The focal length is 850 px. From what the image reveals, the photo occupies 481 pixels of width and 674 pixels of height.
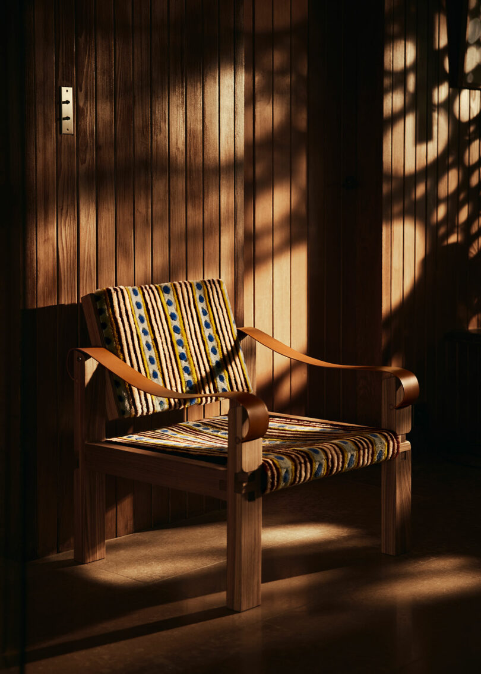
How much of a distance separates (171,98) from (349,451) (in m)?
1.38

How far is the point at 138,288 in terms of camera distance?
107 inches

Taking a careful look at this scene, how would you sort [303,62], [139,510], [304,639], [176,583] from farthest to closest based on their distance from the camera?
[303,62], [139,510], [176,583], [304,639]

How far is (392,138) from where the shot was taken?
3881 mm

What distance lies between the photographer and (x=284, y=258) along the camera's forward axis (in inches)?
149

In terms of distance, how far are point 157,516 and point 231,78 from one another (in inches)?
63.6

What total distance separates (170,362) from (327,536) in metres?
0.81

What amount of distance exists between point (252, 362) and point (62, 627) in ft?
4.17

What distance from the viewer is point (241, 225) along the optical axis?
3229mm

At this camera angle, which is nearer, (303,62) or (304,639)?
(304,639)

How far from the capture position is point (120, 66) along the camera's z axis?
278 centimetres

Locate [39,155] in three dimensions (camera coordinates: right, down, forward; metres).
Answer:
(-0.61, -0.55, 2.59)

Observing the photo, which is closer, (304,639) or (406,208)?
(304,639)

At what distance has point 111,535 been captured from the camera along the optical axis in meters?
2.89

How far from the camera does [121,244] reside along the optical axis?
2834mm

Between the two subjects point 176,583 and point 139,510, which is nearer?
point 176,583

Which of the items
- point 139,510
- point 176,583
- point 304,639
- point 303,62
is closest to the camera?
point 304,639

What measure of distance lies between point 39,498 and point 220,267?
107 cm

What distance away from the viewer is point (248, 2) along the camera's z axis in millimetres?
3568

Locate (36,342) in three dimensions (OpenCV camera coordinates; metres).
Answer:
(-0.63, 0.02, 2.64)

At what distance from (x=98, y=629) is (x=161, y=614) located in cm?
17

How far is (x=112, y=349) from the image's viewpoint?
8.56ft

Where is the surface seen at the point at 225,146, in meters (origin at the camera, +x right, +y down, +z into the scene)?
(-0.05, -0.70, 3.14)
